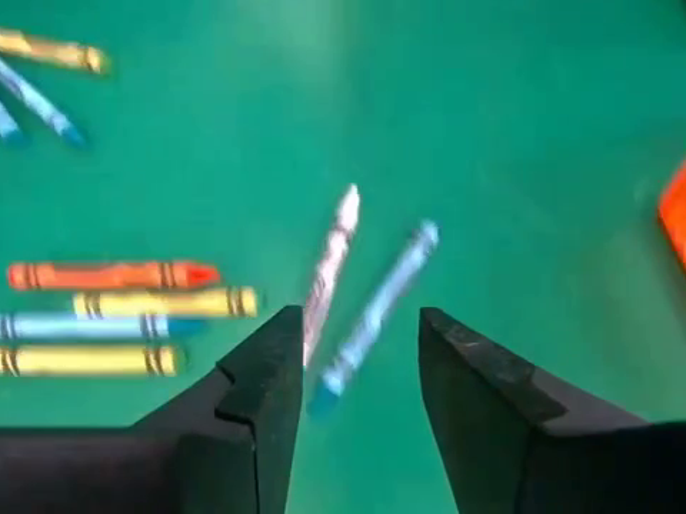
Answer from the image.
Q: What depth does the camera see the white crayon seen at (329, 274) at?
1: 190 mm 2: 309 mm
A: 1: 190 mm
Q: Does pixel (603, 403) appear closer to the camera than the blue crayon seen at (370, 310) in this picture?
1: Yes 2: No
A: 1: Yes
Q: Estimate the distance between the camera and pixel (155, 142).
1: 414 mm 2: 775 mm 3: 221 mm
A: 3: 221 mm
